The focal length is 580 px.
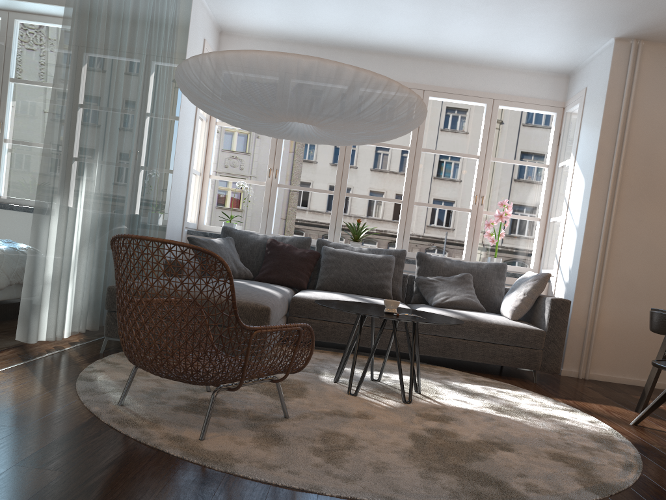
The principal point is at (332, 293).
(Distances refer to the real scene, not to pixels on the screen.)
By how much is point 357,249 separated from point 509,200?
51.5 metres

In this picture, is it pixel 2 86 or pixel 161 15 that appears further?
pixel 161 15

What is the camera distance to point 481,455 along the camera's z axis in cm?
236

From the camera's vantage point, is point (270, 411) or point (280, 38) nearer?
point (270, 411)

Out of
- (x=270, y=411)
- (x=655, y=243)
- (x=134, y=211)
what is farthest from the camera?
(x=655, y=243)

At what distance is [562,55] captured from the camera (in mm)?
5143

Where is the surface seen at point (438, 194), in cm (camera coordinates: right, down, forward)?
(1066, -997, 5800)

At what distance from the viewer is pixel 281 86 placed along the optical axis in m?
2.79

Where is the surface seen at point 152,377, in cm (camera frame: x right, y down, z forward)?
(-91, 42, 291)

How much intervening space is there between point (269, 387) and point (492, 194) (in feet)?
178

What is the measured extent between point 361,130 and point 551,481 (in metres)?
2.05

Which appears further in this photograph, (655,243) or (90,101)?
(655,243)

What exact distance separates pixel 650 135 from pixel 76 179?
14.3 feet

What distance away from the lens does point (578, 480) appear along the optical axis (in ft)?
7.20

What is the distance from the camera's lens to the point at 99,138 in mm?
3391

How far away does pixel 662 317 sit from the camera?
10.1 feet

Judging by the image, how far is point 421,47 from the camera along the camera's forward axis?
5395 millimetres

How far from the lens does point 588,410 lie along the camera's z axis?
11.7ft

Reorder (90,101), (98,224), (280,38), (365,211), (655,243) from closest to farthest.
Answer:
(90,101), (98,224), (655,243), (280,38), (365,211)

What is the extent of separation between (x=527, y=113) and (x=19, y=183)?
56121mm

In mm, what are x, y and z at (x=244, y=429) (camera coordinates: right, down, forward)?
(-353, 540, 2284)

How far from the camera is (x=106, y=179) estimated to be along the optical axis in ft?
11.7

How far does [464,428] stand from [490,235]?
329cm
